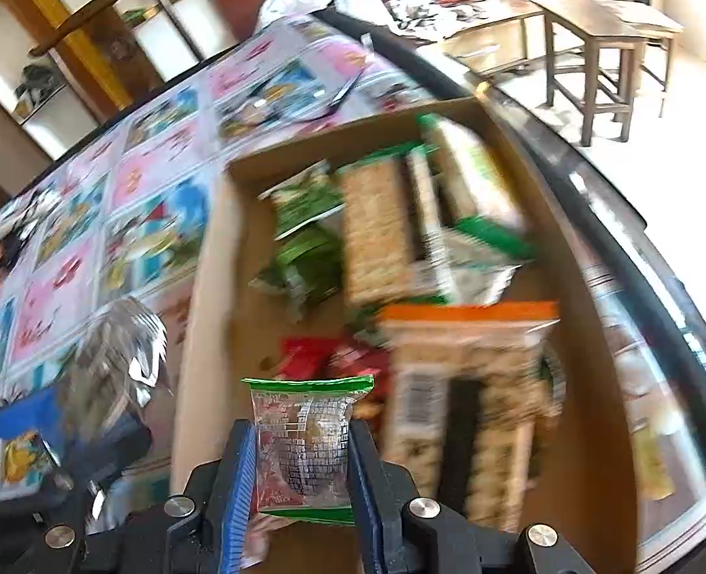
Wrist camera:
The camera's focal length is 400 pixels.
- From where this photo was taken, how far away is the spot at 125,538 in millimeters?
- about 56 mm
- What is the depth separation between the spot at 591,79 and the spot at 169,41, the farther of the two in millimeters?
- about 186 mm
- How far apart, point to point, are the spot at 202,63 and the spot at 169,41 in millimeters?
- about 1022 mm
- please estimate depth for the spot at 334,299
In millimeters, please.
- about 235 mm
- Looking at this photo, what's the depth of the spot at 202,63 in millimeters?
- about 583 mm
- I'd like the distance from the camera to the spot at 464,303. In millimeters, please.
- about 175 mm
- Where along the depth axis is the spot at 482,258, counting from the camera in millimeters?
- about 188 mm
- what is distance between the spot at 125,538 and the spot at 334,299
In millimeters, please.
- about 186 mm
